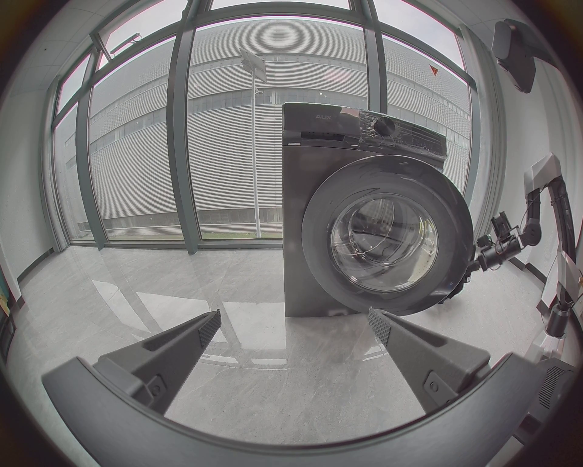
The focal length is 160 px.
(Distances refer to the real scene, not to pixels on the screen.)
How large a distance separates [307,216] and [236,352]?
0.601 metres

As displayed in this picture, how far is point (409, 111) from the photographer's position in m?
0.924

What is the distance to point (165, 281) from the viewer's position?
0.874 metres

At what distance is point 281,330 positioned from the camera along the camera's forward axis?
0.640 m

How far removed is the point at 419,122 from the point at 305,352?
6.017 feet

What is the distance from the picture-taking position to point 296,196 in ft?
1.501

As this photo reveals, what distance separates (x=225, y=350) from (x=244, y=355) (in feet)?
0.280

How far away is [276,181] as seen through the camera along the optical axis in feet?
3.812

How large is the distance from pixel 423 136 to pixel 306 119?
39.0 centimetres

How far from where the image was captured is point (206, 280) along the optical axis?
92.7cm

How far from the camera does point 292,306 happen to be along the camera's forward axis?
0.653 meters

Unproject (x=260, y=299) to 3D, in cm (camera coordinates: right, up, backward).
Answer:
(-16.4, -35.8, -81.3)

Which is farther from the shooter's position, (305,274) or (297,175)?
(305,274)

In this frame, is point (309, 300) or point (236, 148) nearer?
point (309, 300)

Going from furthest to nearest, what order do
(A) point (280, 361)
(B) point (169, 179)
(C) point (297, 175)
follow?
(B) point (169, 179)
(A) point (280, 361)
(C) point (297, 175)

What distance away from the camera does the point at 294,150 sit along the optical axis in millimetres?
401

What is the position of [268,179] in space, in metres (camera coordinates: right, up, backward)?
(-0.166, 0.406, -1.150)

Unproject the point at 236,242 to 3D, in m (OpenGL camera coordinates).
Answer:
(-0.458, -0.081, -1.303)

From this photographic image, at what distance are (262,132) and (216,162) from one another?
41.1cm

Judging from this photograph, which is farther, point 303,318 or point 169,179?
point 169,179

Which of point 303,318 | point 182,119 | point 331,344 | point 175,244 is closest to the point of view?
point 331,344

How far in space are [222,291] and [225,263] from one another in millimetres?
303

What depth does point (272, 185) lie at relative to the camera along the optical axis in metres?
1.173
